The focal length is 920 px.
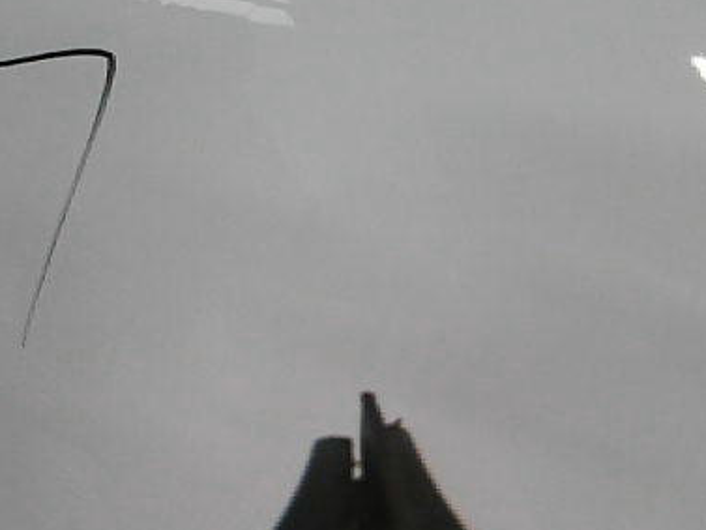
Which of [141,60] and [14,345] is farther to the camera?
[14,345]

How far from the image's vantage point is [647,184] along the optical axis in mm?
322

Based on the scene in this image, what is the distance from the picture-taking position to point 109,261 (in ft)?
1.406

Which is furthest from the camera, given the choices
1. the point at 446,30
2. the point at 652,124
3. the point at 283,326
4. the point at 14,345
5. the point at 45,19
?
the point at 14,345

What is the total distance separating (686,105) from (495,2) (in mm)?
77

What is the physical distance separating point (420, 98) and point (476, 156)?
3.2 cm

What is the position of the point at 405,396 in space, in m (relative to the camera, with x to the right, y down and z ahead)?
(0.021, 0.052, 0.368)

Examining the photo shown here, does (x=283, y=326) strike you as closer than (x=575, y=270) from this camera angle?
No

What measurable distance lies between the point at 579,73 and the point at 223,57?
0.150m

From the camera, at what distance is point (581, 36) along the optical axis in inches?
12.85

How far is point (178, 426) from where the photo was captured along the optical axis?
16.51 inches

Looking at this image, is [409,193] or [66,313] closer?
[409,193]

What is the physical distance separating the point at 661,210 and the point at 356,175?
4.59 inches

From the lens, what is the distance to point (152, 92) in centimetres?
40.7

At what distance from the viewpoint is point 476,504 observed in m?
0.362

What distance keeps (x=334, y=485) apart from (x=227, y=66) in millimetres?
316

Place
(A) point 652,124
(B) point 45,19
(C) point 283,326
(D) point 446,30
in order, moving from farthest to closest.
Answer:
(B) point 45,19 > (C) point 283,326 > (D) point 446,30 > (A) point 652,124

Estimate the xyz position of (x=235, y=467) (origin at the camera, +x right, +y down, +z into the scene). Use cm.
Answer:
(-5.2, 8.9, 40.9)

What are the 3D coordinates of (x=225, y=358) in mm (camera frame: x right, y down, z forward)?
(-56, 41, 405)

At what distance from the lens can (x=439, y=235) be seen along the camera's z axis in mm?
355

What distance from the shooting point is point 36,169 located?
441mm

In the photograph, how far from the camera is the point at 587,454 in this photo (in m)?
0.342
